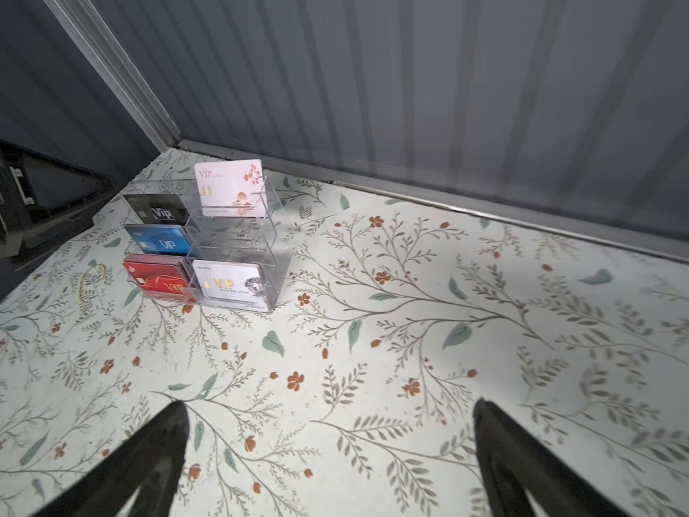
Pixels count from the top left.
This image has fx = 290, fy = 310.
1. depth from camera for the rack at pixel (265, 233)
39.3 cm
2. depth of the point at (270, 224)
39.9 cm
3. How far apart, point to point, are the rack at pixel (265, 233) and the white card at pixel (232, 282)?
9.8 cm
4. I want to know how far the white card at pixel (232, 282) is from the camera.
31.5 cm
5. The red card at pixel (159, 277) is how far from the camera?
33.7 cm
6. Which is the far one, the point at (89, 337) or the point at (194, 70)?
the point at (194, 70)
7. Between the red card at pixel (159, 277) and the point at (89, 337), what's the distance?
13.2 cm
